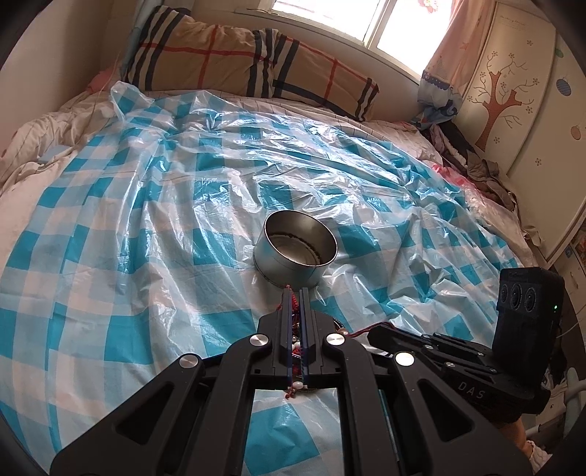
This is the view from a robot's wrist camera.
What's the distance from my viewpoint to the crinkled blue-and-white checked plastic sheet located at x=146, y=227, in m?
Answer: Its depth is about 0.247 meters.
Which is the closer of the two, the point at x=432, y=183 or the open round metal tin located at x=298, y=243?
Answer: The closer one is the open round metal tin located at x=298, y=243.
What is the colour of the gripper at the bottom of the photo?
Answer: Black
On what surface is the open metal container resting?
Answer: It is resting on a crinkled, checked plastic sheet spread over what appears to be a bed.
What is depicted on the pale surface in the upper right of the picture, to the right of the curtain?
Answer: A tree
